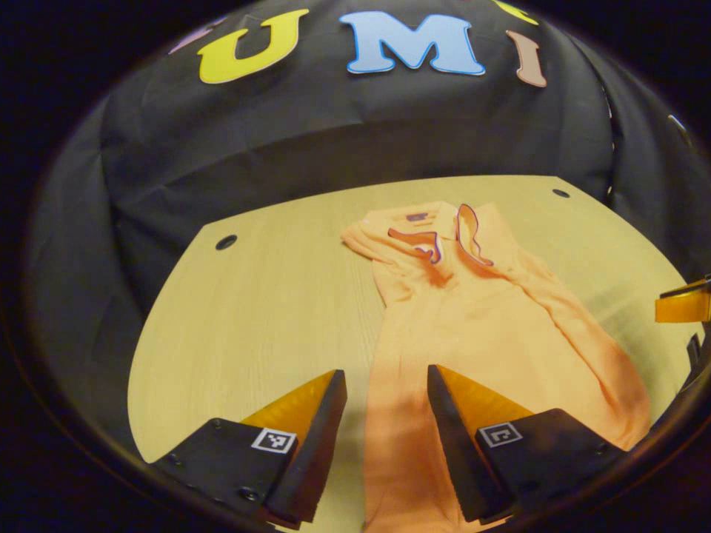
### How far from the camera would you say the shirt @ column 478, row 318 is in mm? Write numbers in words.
Two hundred thirty millimetres

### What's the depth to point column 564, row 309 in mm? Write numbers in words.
One hundred eighty-four millimetres

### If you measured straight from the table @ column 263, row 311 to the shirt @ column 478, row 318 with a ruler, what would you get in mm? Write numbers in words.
Two hundred eighty-six millimetres

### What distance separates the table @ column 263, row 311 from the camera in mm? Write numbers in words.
Three hundred twenty-four millimetres

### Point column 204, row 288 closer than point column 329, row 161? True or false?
True

